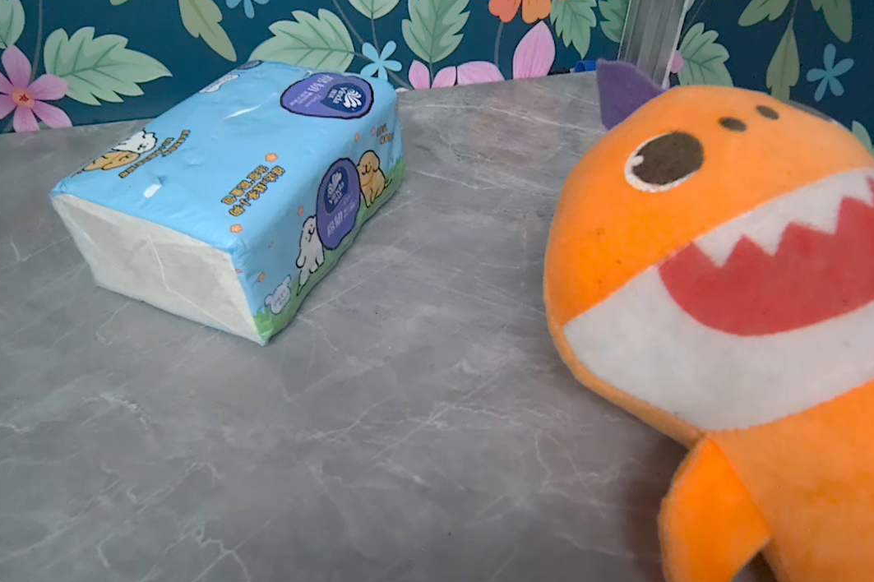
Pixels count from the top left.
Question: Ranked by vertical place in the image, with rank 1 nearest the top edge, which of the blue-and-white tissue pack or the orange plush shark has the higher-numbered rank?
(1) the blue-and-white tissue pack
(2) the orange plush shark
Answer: 2

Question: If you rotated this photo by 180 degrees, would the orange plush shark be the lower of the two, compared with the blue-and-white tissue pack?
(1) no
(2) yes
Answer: 1

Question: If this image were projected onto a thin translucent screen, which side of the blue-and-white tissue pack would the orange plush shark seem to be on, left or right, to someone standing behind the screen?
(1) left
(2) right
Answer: 1

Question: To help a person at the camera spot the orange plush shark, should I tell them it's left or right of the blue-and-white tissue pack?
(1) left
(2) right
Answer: 2

